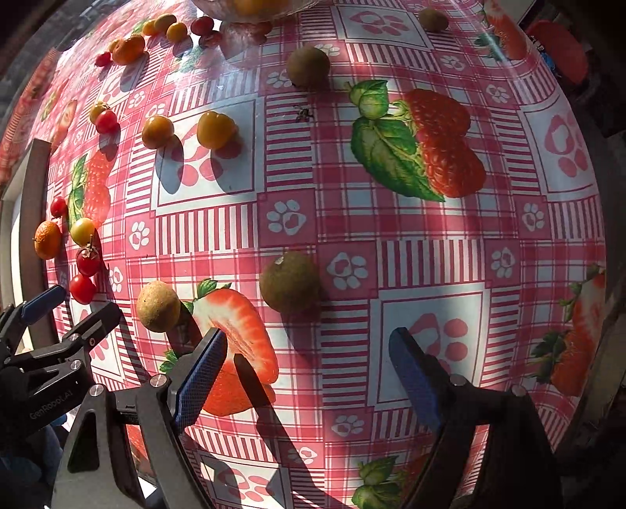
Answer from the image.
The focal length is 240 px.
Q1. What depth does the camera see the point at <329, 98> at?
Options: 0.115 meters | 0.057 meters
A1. 0.115 meters

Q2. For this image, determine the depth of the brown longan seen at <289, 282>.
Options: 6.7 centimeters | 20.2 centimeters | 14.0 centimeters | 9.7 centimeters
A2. 9.7 centimeters

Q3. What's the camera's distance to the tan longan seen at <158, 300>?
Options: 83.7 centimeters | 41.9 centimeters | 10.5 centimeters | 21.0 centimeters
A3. 10.5 centimeters

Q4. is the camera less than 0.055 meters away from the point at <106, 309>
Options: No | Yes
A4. No

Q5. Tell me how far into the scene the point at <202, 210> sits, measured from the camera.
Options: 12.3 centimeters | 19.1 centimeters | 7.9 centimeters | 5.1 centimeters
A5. 12.3 centimeters

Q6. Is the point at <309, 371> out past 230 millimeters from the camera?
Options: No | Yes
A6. No

